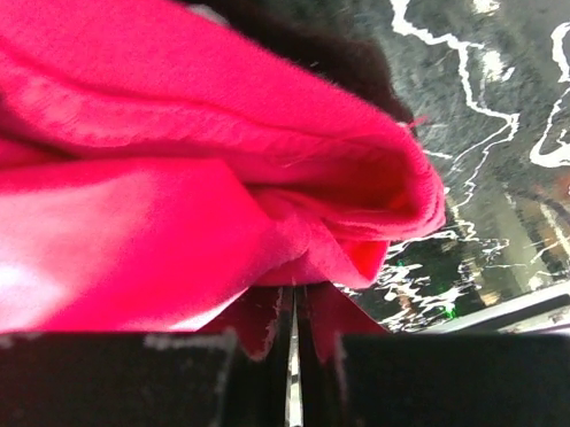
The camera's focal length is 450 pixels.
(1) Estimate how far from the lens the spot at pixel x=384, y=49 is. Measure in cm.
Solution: ~8.7 cm
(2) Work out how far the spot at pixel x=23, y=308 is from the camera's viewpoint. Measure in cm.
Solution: ~11.5 cm
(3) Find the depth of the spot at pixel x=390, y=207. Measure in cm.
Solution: ~11.2 cm
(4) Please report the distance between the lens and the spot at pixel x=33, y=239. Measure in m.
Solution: ~0.096 m
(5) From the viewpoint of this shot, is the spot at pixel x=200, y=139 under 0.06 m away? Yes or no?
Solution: No
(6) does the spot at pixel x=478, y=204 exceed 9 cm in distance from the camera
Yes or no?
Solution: Yes
